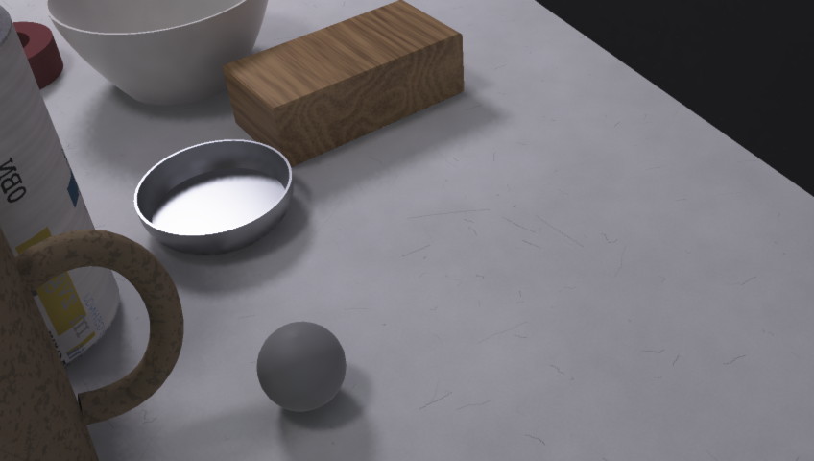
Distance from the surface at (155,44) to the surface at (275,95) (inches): 2.6 inches
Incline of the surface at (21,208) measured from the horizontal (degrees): 90°
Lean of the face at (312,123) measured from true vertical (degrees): 0°
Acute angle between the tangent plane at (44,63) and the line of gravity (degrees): 0°
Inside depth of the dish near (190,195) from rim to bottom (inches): 0.5 inches
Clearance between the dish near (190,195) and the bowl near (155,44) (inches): 2.0 inches
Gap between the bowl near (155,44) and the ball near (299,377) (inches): 6.9 inches
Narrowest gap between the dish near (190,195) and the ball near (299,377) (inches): 2.5 inches
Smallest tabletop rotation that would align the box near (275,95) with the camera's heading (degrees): 59°
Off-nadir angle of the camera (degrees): 50°
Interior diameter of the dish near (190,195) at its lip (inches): 2.5 inches
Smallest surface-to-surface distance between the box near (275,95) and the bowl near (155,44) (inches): 0.5 inches
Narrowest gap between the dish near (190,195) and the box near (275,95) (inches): 0.2 inches
